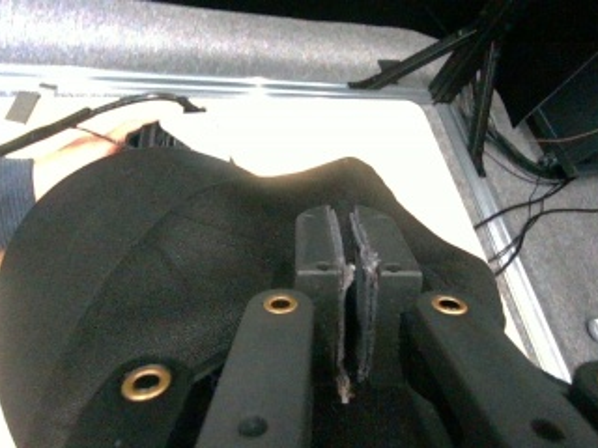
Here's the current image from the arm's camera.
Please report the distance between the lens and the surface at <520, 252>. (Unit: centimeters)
131 cm

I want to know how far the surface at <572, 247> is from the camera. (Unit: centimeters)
138 cm

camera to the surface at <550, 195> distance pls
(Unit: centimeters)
146 cm

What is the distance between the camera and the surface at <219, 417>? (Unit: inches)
2 in

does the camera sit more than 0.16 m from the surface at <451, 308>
no

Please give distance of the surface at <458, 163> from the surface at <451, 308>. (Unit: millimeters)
1454 mm

